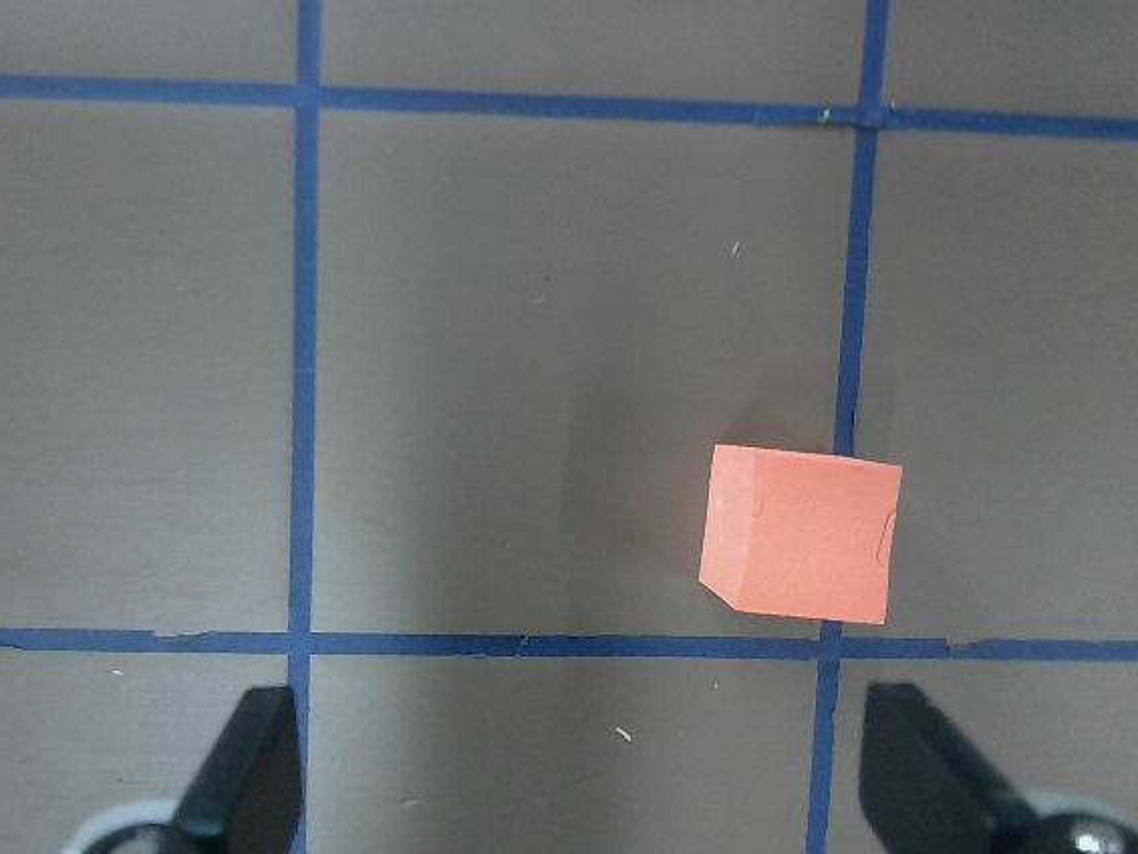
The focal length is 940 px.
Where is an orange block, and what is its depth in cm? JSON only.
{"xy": [800, 524], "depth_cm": 38.7}
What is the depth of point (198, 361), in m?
0.431
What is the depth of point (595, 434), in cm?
44.2
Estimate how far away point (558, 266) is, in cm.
43.6
